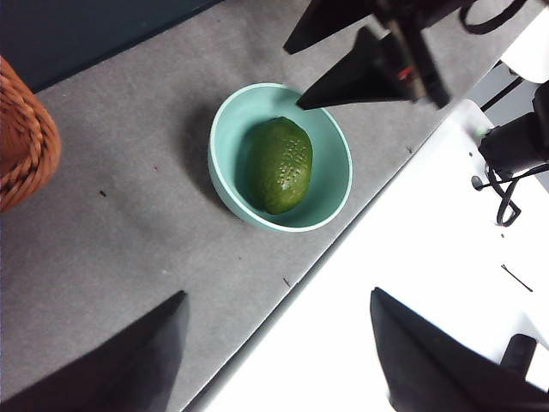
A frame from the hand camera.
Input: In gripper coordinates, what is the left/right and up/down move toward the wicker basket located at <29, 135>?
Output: 139 mm left / 32 mm up
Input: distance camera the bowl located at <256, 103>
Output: 317 mm
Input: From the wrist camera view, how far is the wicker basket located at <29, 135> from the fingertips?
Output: 180 mm
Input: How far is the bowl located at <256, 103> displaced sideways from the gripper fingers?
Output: 21 mm left
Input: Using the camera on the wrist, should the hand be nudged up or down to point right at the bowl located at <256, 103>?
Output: up
